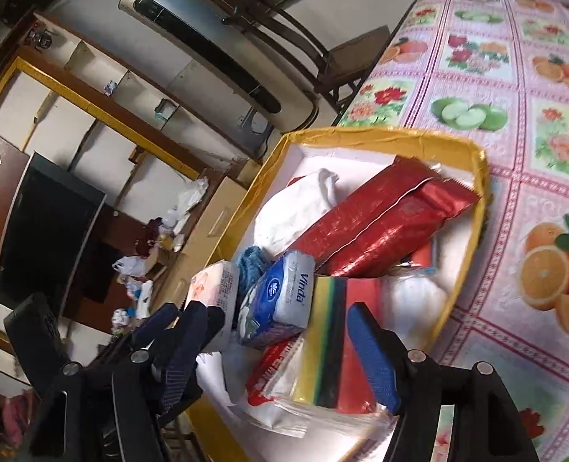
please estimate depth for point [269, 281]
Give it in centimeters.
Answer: Depth: 16.9 cm.
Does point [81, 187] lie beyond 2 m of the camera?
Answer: No.
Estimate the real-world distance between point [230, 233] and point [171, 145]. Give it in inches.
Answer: Close to 67.6 in.
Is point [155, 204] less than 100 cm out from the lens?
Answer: No.
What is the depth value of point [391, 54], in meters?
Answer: It's roughly 0.290 m from the lens.
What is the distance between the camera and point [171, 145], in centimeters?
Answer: Approximately 168.8 cm.
